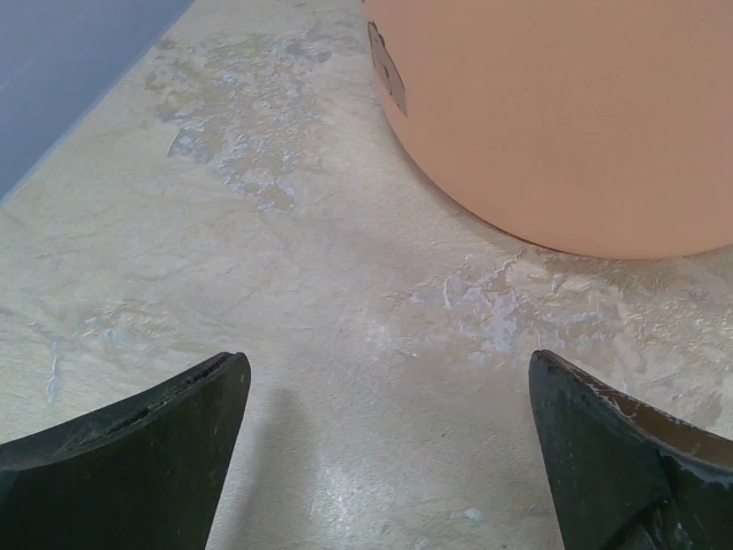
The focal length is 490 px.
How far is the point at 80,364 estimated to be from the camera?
7.65 inches

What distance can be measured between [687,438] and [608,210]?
9.5 centimetres

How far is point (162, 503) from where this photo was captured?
0.100 meters

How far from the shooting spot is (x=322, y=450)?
0.171m

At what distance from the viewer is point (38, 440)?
85 mm

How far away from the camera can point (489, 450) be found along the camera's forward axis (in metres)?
0.166

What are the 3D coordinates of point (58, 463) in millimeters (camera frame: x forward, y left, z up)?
(72, 43, -26)

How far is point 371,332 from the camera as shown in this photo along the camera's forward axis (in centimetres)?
19.0

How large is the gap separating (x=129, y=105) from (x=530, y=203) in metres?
0.204

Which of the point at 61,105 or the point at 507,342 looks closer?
the point at 507,342

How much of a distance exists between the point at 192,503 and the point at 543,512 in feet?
0.356

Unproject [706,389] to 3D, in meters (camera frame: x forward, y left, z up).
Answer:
(0.167, -0.124, -0.042)

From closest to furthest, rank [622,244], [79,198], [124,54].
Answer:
1. [622,244]
2. [79,198]
3. [124,54]

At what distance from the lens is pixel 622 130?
0.407ft

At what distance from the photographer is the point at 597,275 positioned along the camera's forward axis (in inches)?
7.54

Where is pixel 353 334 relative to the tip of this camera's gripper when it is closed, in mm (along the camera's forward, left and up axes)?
(42, 11, 3)

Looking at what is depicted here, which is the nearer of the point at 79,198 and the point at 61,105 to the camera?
the point at 79,198

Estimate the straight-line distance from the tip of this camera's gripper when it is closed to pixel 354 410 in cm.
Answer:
3.8

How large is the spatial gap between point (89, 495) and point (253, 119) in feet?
0.656

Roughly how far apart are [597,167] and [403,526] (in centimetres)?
12.7

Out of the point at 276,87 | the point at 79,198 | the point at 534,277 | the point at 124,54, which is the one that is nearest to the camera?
the point at 534,277

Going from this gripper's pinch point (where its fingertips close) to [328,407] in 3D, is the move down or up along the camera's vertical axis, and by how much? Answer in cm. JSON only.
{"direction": "down", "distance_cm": 2.2}

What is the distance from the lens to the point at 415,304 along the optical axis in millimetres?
193

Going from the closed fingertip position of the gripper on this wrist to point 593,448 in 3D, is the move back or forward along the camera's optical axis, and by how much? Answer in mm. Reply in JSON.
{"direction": "back", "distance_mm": 54}

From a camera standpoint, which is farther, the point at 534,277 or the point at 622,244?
the point at 534,277

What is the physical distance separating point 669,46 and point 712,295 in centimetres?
12.4

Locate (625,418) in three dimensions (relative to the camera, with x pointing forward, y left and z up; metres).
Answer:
(0.087, -0.048, -0.027)
